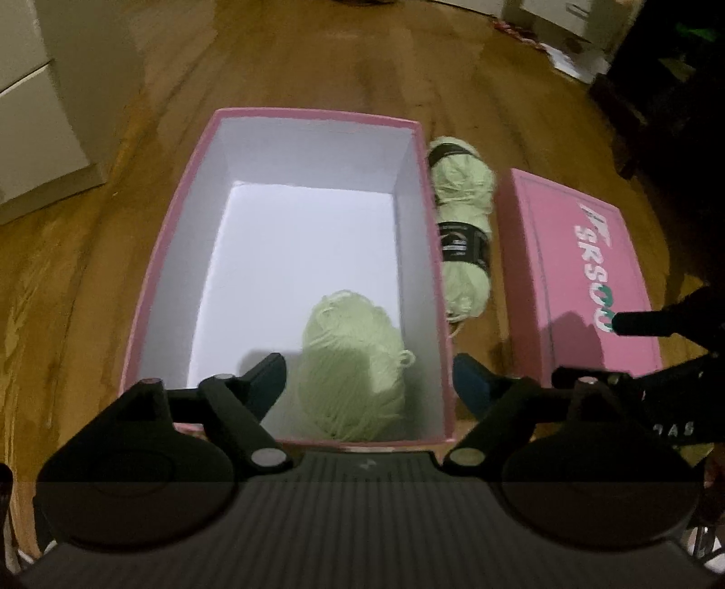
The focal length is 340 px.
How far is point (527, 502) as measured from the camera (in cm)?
4.9

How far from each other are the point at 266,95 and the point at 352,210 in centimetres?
25.9

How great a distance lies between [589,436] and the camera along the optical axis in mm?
64

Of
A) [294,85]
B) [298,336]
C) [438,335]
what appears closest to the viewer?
[438,335]

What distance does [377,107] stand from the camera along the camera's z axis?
1.507 ft

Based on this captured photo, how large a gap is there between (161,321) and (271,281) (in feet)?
0.399

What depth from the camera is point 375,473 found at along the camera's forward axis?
0.062 metres

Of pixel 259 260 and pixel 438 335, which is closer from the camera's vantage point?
pixel 438 335

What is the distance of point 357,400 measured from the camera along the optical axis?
0.221m

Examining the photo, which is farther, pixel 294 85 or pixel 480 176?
pixel 294 85

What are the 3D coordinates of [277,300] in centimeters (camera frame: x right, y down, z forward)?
(-8.1, 0.2, 30.6)

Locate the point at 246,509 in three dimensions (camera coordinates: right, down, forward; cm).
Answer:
(-2.1, 3.7, 4.9)

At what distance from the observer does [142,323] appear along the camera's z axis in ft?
0.596

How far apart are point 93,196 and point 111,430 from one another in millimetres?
432

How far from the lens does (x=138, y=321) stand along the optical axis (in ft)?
0.576

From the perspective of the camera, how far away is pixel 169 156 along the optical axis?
14.43 inches

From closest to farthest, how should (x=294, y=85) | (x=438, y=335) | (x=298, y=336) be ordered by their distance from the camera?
(x=438, y=335) < (x=298, y=336) < (x=294, y=85)

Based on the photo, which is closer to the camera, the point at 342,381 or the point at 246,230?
the point at 342,381

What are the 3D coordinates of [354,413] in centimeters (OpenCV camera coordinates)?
(-0.8, 7.6, 21.9)

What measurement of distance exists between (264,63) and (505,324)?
0.572 metres

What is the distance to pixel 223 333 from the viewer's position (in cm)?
28.4

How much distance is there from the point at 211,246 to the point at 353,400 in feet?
0.689

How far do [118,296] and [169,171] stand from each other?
175 millimetres
